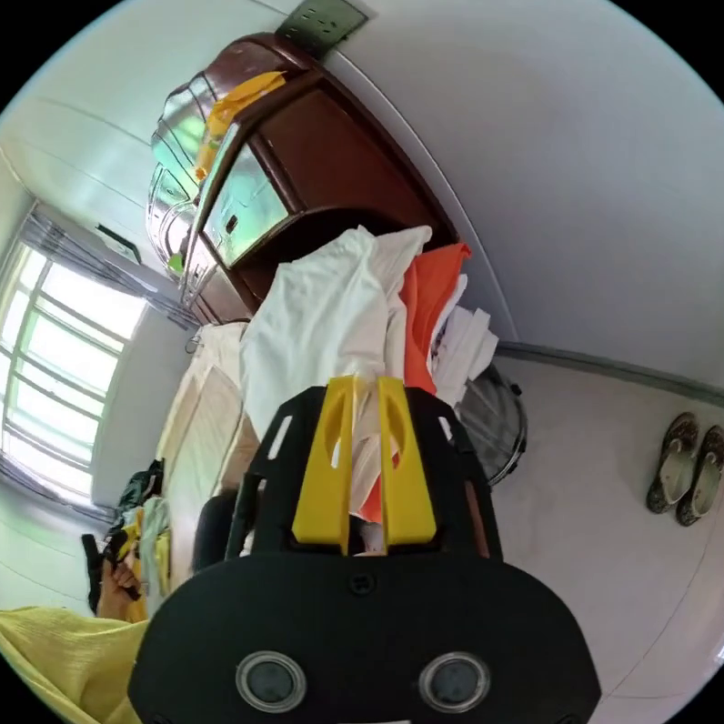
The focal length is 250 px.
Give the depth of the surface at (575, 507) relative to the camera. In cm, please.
40.0 cm
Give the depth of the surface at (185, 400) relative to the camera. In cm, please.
129.3 cm
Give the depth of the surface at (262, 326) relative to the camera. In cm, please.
38.3 cm
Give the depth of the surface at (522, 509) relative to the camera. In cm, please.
48.4 cm
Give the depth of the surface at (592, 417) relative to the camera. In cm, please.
47.2 cm
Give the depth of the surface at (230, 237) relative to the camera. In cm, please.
35.0 cm
